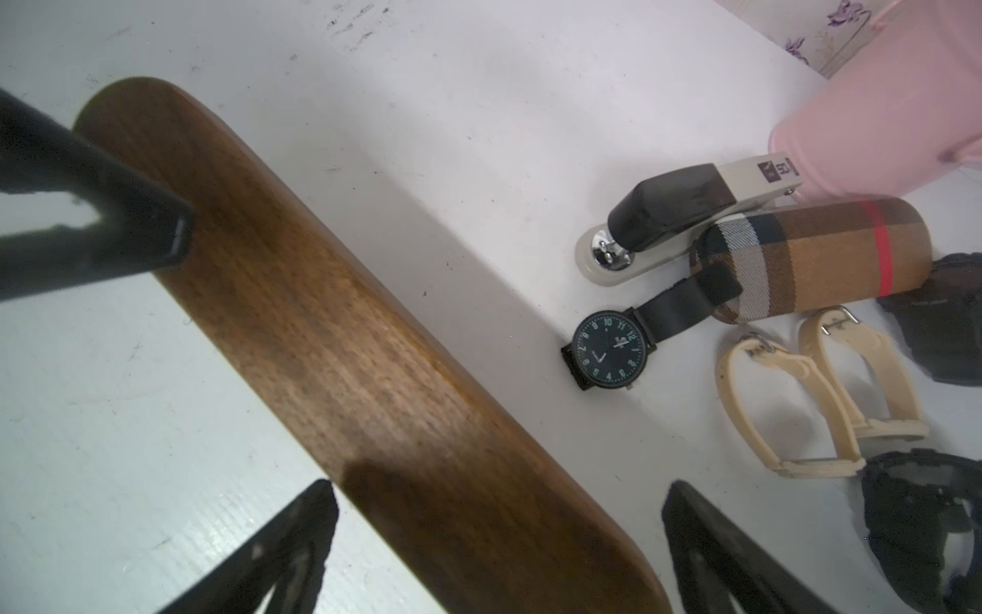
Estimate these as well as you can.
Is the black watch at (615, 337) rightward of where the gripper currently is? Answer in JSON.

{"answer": true}

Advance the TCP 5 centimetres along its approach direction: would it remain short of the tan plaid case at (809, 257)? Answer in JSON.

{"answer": true}

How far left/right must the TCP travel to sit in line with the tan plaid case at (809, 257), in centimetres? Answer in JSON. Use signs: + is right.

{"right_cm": 18}

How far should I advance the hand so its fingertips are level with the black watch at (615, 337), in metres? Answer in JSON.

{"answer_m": 0.10}

